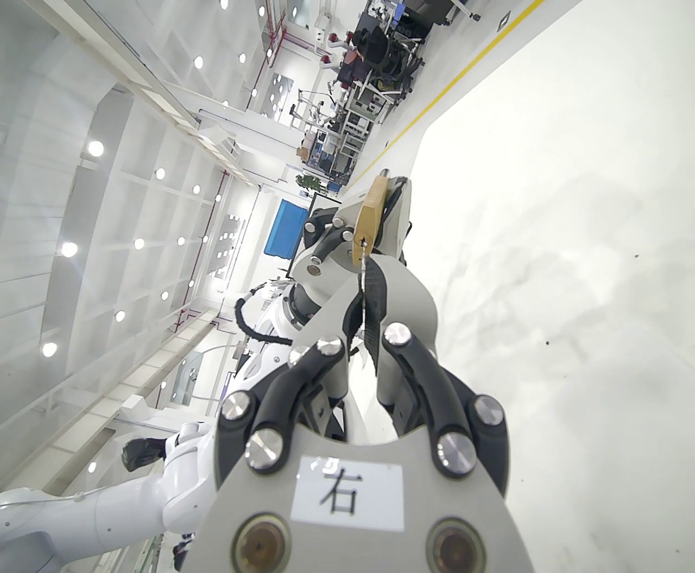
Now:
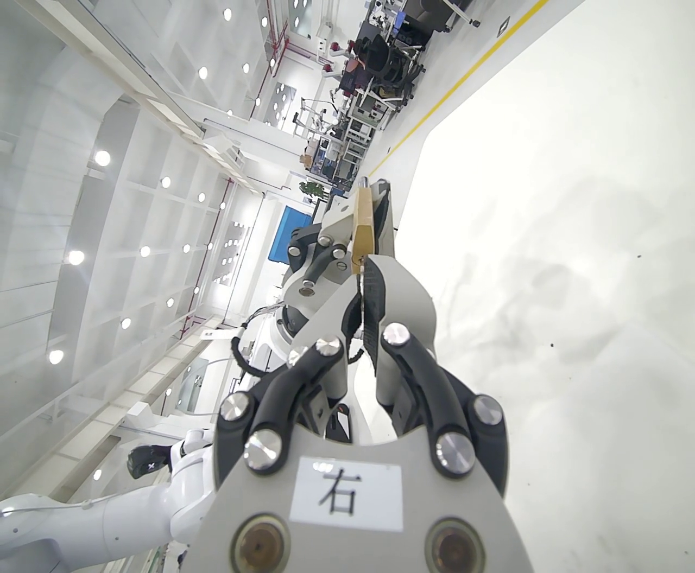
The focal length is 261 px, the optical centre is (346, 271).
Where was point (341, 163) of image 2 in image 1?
[338, 156]
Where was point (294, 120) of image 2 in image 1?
[291, 112]
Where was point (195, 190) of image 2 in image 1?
[189, 182]
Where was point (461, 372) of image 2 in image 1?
[456, 367]
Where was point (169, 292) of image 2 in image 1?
[163, 285]
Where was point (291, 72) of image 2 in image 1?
[288, 63]
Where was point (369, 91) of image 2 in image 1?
[367, 84]
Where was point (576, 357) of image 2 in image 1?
[572, 354]
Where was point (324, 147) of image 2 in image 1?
[322, 140]
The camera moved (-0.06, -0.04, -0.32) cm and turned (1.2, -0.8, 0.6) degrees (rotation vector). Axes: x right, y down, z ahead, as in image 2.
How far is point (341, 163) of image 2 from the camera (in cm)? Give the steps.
Match in image 1: (338, 156)
Lens distortion: small
With the camera's turn undone = (338, 156) rotated by (-1.2, 0.8, -0.6) degrees = (341, 163)
Shift in x = 341 - 341 = 0 px, too small to triangulate
Depth by eye ≈ 557.7 cm
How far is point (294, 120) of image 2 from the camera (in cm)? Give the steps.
Match in image 1: (291, 112)
Lens distortion: small
With the camera's turn undone = (291, 112) rotated by (-1.2, 0.8, -0.6) degrees = (294, 120)
Shift in x = 294 - 294 = 0 px, too small to triangulate
Depth by eye ≈ 575.8 cm
